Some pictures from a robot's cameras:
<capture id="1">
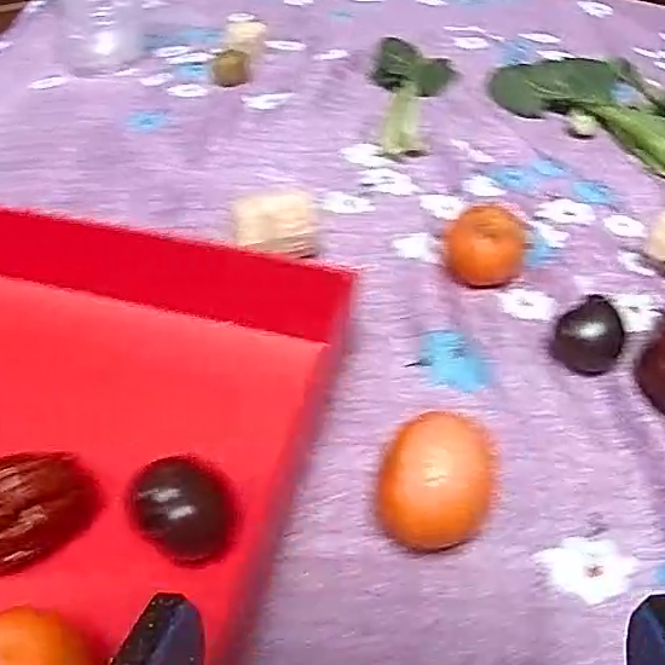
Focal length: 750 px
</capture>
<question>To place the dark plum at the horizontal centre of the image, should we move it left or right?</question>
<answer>right</answer>
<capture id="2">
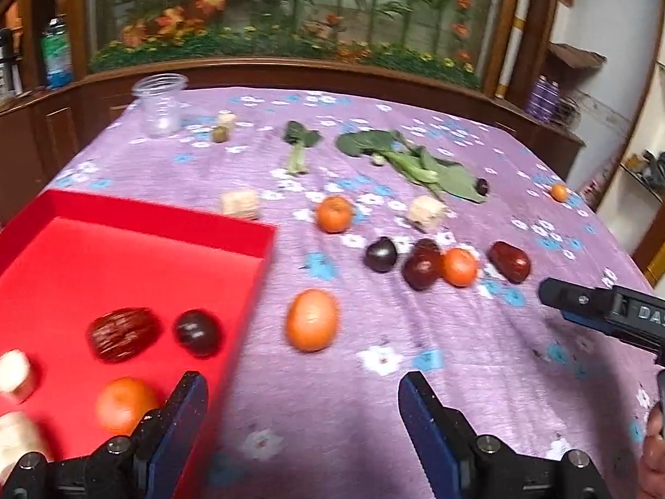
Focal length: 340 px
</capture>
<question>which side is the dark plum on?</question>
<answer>left</answer>
